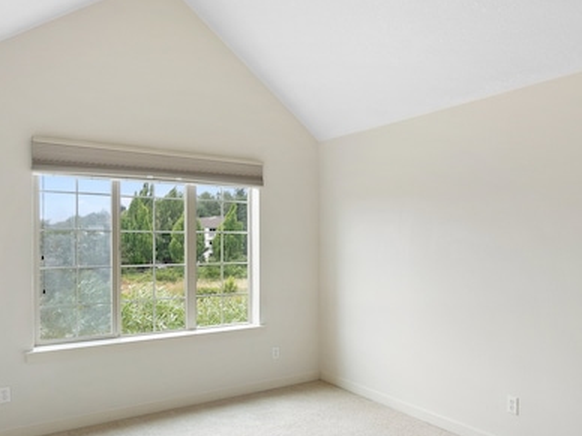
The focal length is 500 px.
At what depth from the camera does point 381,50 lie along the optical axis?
11.1 feet

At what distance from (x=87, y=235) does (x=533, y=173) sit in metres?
3.16

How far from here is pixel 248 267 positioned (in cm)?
461

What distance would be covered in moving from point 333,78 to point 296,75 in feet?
1.25

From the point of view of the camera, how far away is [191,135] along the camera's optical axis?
13.8ft

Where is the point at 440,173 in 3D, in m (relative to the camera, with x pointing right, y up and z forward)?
(1.09, 0.33, 3.56)

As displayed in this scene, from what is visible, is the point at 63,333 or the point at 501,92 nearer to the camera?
the point at 501,92

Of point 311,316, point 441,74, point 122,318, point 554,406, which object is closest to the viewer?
point 554,406

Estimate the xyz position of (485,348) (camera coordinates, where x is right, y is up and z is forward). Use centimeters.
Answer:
(129, -87, 319)

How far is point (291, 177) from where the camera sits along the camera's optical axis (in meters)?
4.71

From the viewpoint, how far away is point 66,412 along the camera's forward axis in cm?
368

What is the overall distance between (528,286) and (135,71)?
3.23 m

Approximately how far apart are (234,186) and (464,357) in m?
2.35

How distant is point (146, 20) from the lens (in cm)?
404

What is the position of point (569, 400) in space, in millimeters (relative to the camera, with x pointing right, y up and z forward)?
(1596, -1050, 2691)

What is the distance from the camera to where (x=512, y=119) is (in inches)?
120

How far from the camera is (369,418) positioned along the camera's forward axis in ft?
12.1

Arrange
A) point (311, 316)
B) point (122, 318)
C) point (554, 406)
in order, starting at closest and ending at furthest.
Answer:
1. point (554, 406)
2. point (122, 318)
3. point (311, 316)

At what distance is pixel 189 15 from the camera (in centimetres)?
422

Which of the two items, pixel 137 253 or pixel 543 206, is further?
pixel 137 253

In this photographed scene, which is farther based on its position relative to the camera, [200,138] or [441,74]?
[200,138]

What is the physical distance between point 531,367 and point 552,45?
6.18ft

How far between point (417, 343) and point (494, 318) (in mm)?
754
